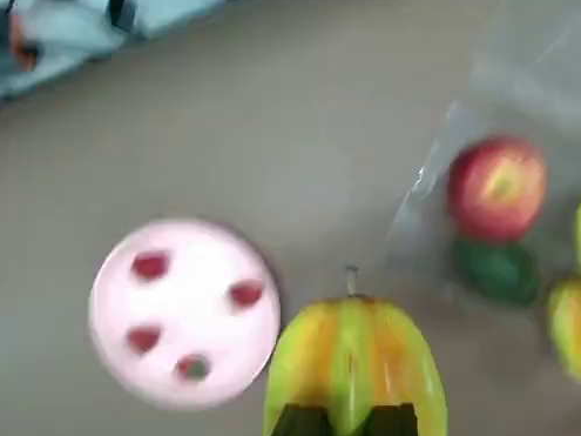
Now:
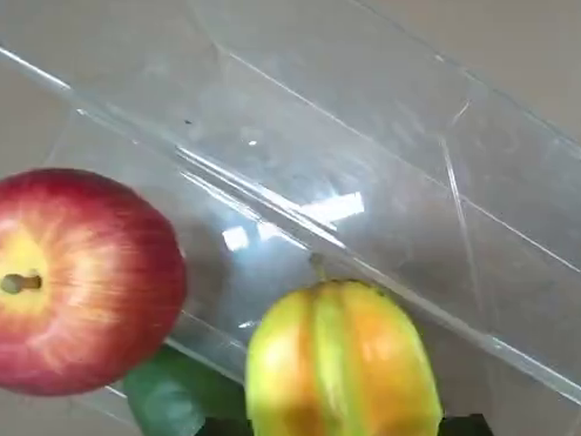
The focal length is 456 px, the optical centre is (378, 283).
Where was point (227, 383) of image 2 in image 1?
[523, 251]
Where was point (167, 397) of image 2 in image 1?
[496, 260]
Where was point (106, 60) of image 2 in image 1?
[404, 71]
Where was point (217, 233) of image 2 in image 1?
hidden
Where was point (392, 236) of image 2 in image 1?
out of view
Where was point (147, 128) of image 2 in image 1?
[430, 110]
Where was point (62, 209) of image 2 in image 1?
[518, 151]
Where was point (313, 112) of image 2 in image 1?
[532, 87]
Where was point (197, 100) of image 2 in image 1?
[460, 88]
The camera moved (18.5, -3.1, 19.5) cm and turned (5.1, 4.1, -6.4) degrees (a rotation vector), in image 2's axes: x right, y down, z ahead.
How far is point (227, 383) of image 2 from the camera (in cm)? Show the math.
Same point in image 1: (523, 251)
Lens distortion: small
Without the rotation = (523, 251) rotated by (-5.1, -4.1, 6.4) degrees = (488, 306)
Disparity in x = 488 - 227 = 261 px
Pixels from centre = 488 - 378 = 110 px
Depth = (focal length * move right - pixels from centre * move ahead) / disparity = (456 * 18.5 - 110 * 19.5) / 261 = (8436 - 2145) / 261 = 6291 / 261 = 24.1 cm
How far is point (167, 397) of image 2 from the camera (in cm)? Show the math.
Same point in image 1: (496, 260)
Lens distortion: small
Without the rotation = (496, 260) rotated by (-5.1, -4.1, 6.4) degrees = (461, 312)
Disparity in x = 461 - 167 = 294 px
Pixels from centre = 461 - 378 = 83 px
Depth = (focal length * move right - pixels from centre * move ahead) / disparity = (456 * 18.5 - 83 * 19.5) / 294 = (8436 - 1618.5) / 294 = 6817.5 / 294 = 23.2 cm
